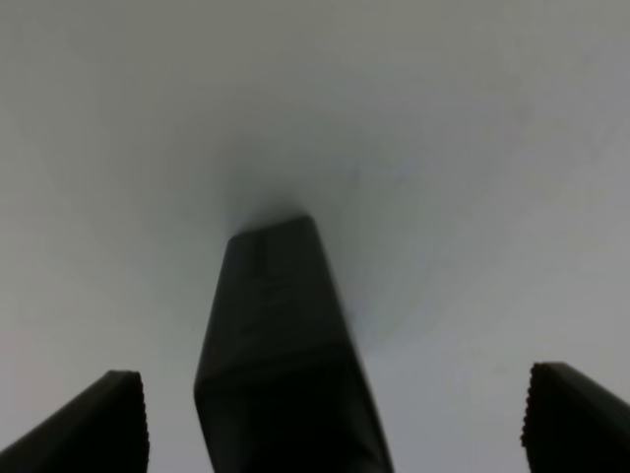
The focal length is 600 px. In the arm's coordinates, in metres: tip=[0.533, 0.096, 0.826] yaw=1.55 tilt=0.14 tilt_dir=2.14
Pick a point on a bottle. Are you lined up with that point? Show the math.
Bottle: pixel (281, 346)
Spot straight below the gripper: (336, 384)
Error right in the image: about -0.010 m
Error up in the image: about 0.005 m
Image right, in the arm's axes = (cos(yaw), sin(yaw)) = (cos(1.55), sin(1.55)) = (0.021, 1.000)
Image up, in the arm's axes = (-sin(yaw), cos(yaw)) = (-1.000, 0.021)
Move = error right * image right + error up * image up = -0.010 * (0.021, 1.000) + 0.005 * (-1.000, 0.021) = (-0.005, -0.010) m
New position = tip + move = (0.533, 0.096) + (-0.005, -0.010) = (0.528, 0.086) m
Distance to move = sqrt((-0.005)^2 + (-0.010)^2) = 0.011 m
Lined up (within 0.02 m)? 0.011 < 0.02, so yes
